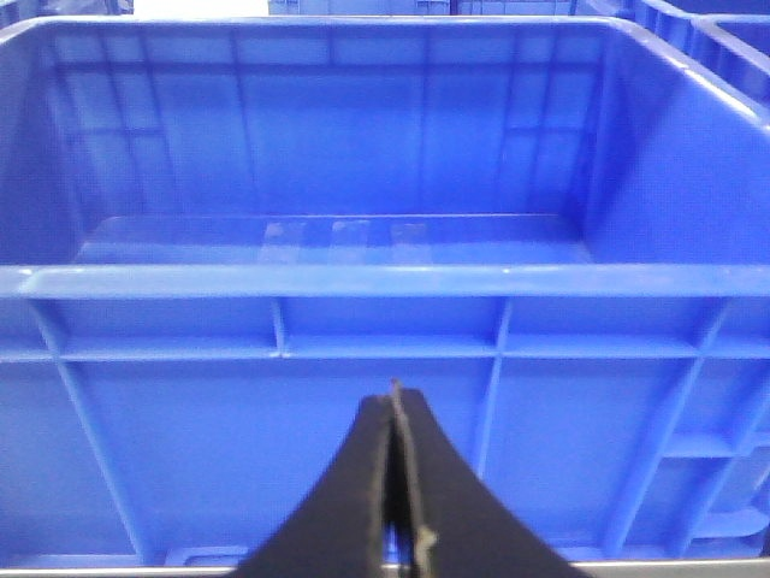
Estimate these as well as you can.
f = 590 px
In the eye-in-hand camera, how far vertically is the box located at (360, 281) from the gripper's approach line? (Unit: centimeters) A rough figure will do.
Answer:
Go 1 centimetre up.
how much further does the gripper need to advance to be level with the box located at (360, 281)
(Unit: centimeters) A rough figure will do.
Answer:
Something like 6 centimetres.
